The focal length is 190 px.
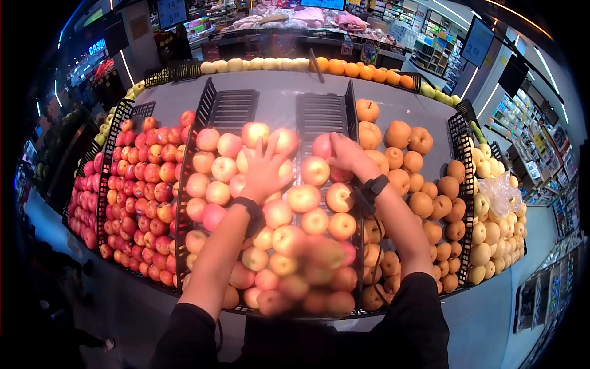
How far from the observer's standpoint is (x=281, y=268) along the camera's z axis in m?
0.486

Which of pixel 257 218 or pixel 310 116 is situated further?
pixel 310 116

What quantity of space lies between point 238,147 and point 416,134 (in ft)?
1.936

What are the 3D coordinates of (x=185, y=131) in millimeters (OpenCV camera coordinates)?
(-390, -183, 514)

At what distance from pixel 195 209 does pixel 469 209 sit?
0.958 meters

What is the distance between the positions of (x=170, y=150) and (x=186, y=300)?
1.637 feet

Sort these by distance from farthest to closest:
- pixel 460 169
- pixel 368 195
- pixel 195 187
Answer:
pixel 460 169 > pixel 195 187 > pixel 368 195

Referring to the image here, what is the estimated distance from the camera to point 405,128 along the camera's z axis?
0.527m

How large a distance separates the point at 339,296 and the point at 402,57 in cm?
327.0

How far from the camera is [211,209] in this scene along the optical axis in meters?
0.480

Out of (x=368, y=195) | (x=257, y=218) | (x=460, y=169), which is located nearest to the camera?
(x=368, y=195)

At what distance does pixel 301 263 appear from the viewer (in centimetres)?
52.0

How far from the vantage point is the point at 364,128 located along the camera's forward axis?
0.539 meters

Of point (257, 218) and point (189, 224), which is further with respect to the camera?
point (189, 224)

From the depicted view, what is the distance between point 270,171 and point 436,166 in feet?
2.075

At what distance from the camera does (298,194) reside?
0.490 meters

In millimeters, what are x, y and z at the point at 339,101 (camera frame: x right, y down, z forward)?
(125, -305, 614)

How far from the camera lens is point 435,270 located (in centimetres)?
49.4

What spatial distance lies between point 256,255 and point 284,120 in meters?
0.444

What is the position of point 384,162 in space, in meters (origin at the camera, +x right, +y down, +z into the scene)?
(0.230, -0.072, 0.513)

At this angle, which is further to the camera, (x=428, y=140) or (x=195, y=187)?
(x=428, y=140)

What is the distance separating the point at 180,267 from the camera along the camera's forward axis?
1.434 feet

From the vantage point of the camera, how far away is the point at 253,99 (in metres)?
0.609
